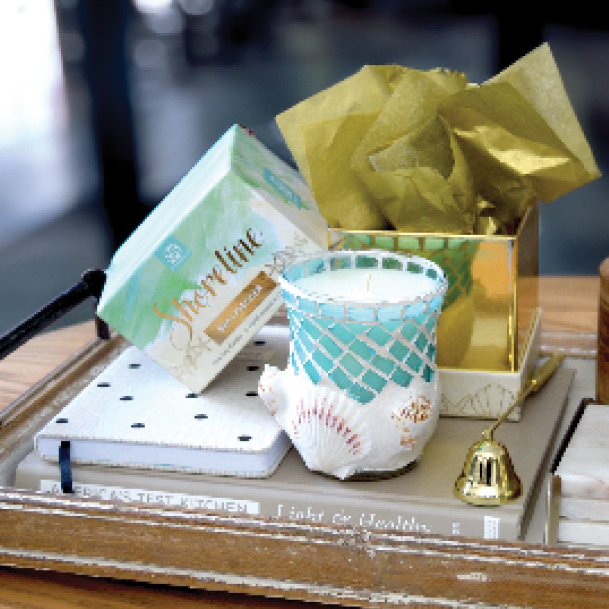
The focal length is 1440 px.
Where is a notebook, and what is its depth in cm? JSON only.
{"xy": [174, 418], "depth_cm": 71.8}
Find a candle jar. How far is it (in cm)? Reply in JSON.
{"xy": [358, 360], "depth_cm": 65.8}
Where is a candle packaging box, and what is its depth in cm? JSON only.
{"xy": [211, 259], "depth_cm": 71.5}
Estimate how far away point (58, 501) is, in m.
0.659
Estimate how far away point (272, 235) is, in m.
0.710
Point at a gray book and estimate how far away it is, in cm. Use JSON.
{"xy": [352, 497], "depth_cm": 66.4}
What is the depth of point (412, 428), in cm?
66.2
